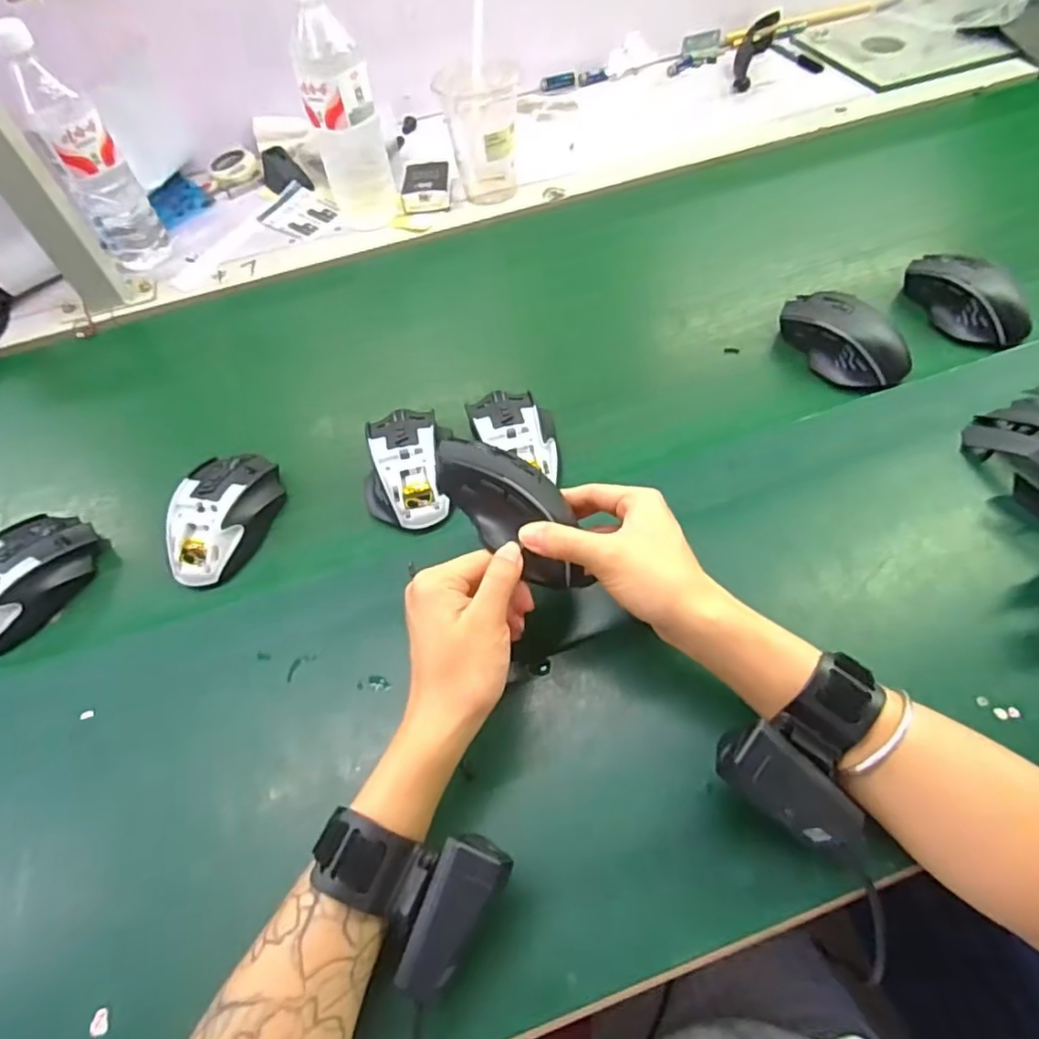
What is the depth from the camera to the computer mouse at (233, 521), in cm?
48.8
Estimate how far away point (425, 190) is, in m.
0.720
